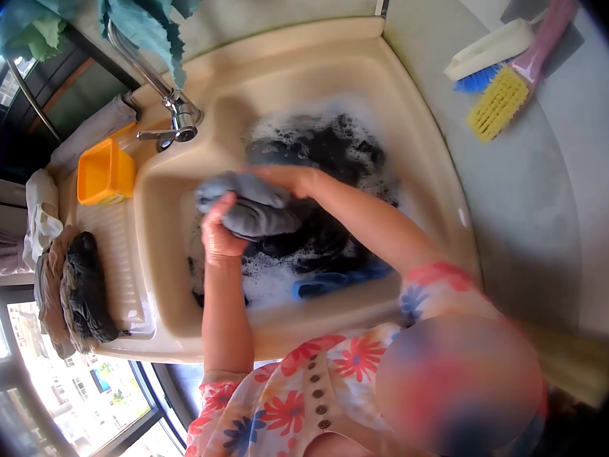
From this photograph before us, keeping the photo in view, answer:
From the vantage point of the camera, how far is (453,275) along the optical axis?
0.215m

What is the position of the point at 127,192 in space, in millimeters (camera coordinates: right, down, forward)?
(-378, -73, 393)

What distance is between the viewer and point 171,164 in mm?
386

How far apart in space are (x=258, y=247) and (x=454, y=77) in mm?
465

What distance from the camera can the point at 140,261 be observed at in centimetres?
38.6

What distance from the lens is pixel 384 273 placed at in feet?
1.548

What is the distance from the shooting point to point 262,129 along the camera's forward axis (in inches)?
19.84

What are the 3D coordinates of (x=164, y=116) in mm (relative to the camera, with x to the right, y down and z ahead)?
(-328, -263, 433)

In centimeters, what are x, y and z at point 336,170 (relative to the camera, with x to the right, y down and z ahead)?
(7.1, -12.7, 49.8)

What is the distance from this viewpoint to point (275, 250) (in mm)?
477

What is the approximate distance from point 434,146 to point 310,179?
238 millimetres

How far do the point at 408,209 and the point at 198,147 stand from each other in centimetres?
43.1

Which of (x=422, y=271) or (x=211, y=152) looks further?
(x=211, y=152)

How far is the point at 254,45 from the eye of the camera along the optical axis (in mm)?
378

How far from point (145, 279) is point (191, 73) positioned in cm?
44.3

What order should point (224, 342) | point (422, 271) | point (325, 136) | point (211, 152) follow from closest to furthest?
point (422, 271)
point (224, 342)
point (211, 152)
point (325, 136)

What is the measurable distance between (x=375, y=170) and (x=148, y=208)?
48.1 centimetres

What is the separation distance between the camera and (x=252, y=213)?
0.311 metres

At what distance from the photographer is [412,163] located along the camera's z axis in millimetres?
400

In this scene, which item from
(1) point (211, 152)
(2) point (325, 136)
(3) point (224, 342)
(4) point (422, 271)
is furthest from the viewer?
(2) point (325, 136)

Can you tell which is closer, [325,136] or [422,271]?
[422,271]

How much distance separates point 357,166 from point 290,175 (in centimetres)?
21.2
